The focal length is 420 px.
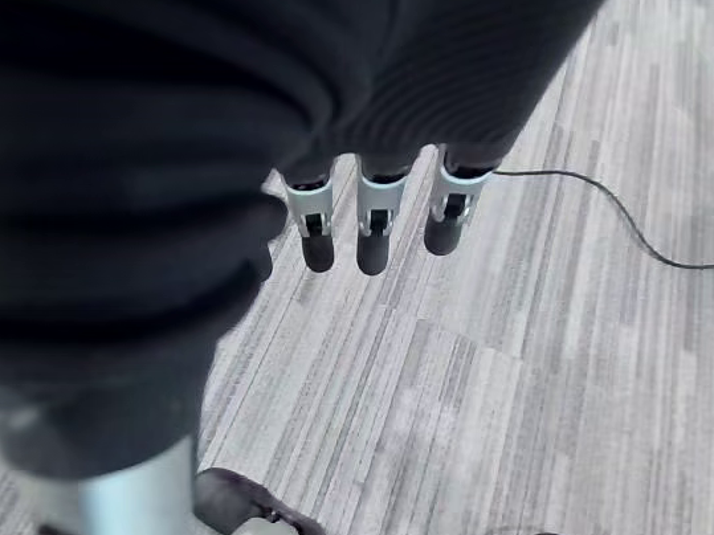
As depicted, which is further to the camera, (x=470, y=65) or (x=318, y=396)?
(x=318, y=396)

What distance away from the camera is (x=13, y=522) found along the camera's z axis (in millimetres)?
446

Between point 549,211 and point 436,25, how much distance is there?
92.6 cm

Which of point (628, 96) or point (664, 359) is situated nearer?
point (664, 359)

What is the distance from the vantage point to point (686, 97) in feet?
3.864

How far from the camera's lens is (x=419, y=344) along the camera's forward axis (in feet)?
2.356

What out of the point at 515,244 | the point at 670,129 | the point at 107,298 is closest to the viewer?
the point at 107,298

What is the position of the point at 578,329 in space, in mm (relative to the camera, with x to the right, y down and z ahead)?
(390, 112, 792)

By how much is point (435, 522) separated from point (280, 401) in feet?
0.926

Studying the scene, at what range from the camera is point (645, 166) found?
1.030 metres

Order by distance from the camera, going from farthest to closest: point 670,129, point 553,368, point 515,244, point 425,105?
point 670,129, point 515,244, point 553,368, point 425,105

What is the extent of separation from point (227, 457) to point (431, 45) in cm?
62.9

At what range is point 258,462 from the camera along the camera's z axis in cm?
58.2

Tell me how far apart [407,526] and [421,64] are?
2.152ft

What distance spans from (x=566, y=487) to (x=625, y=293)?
0.389 m

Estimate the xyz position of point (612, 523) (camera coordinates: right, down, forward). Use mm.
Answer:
(380, 385, 647)

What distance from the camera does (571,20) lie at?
6.9 cm

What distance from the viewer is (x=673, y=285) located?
0.879 m

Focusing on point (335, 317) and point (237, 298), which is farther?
point (335, 317)

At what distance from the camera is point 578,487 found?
0.661m

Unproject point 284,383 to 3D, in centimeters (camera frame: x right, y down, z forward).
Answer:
(-11.5, 18.3, 64.2)

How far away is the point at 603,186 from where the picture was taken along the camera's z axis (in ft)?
3.201

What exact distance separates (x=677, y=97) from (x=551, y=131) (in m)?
0.401
